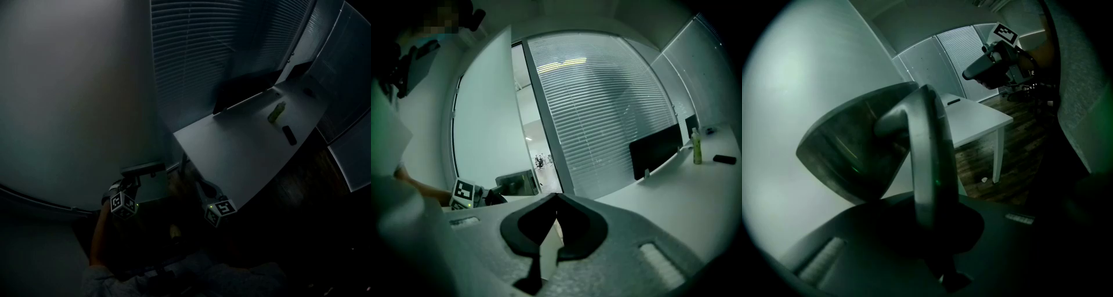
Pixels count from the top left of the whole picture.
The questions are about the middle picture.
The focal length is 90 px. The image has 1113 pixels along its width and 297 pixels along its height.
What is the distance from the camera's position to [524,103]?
1754 mm

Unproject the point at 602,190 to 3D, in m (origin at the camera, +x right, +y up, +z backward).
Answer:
(0.250, -0.236, -0.430)

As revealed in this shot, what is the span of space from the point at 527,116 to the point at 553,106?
4.897ft

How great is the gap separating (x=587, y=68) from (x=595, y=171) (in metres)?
0.679

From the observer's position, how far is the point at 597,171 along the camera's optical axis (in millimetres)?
438

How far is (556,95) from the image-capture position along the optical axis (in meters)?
0.460

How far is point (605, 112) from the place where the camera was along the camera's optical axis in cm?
45.0

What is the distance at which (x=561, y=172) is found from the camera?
1.429ft

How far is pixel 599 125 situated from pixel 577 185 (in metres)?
0.347

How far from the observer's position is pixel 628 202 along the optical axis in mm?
288

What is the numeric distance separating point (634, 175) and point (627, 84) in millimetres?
635

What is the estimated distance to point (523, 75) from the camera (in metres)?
1.492

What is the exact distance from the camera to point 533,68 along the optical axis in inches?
18.12

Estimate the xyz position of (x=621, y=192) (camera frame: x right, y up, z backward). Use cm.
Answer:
(33.8, -24.1, -37.7)
